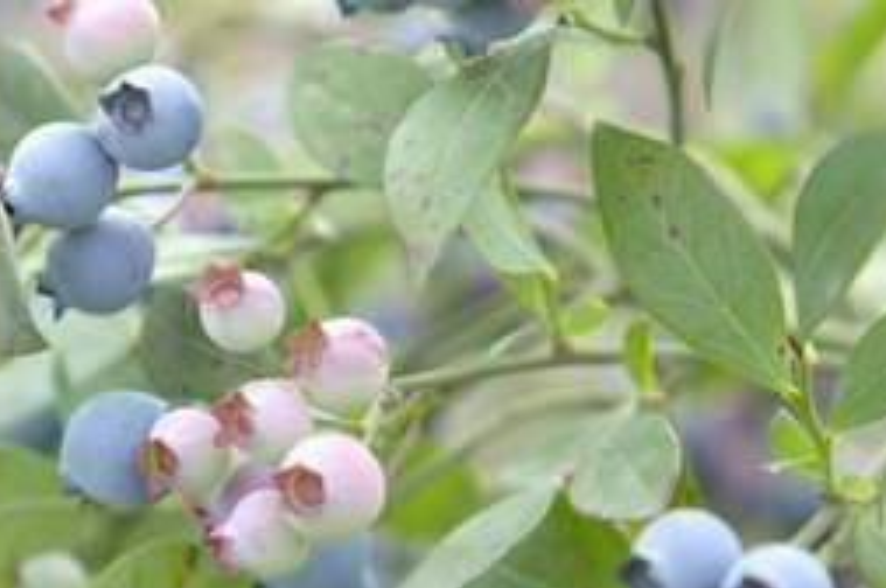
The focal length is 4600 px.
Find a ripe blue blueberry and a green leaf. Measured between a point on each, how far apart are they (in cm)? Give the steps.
Ripe blue blueberry: at (681, 565), depth ≈ 48.2 cm
Green leaf: at (691, 257), depth ≈ 50.9 cm
Offset in the image plane ≈ 3.4 cm
Depth offset = 50.9 − 48.2 = 2.7 cm
Straight-line distance = √(offset in the image plane² + depth offset²) = √(3.4² + 2.7²) = 4.3 cm
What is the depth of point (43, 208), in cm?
50.1
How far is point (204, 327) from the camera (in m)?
0.509
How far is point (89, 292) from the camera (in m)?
0.507
